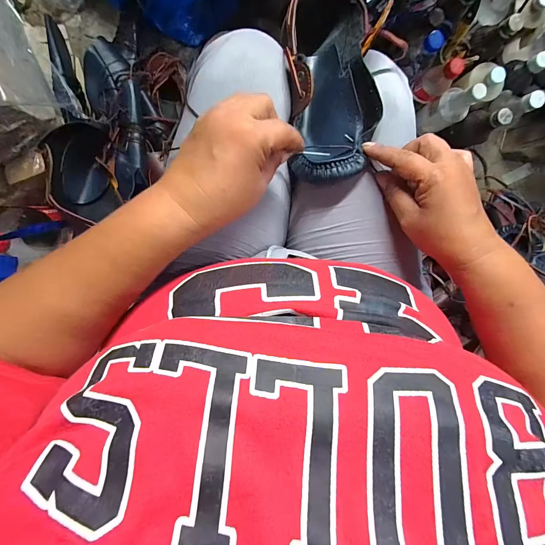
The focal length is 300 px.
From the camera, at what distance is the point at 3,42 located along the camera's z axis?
0.43 metres

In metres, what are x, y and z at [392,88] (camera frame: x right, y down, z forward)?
(0.122, -0.187, 0.299)

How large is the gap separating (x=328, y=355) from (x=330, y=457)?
4.4 cm

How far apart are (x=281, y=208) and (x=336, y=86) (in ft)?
0.44

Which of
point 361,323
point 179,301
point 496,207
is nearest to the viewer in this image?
point 361,323

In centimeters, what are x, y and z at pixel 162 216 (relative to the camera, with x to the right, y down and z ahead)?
(-7.9, -4.2, 22.1)

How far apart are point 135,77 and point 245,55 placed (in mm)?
452

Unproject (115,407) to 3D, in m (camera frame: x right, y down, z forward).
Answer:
(-0.070, 0.060, 0.141)

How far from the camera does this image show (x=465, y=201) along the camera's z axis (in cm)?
25.0

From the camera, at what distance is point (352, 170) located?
289 mm

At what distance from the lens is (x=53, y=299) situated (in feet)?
0.70

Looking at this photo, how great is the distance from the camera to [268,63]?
29.3 cm

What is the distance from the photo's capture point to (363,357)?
0.16 metres

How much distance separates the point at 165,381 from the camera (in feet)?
0.48

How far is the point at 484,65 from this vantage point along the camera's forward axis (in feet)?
1.93

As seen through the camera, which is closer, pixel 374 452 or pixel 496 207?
pixel 374 452

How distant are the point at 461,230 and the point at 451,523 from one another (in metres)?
0.20

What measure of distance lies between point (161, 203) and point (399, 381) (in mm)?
189

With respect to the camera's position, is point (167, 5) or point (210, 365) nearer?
point (210, 365)

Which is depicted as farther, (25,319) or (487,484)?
(25,319)

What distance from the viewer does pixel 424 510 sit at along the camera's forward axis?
0.416ft

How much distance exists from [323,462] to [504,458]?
77 mm

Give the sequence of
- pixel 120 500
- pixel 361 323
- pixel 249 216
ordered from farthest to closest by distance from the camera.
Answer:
pixel 249 216 → pixel 361 323 → pixel 120 500
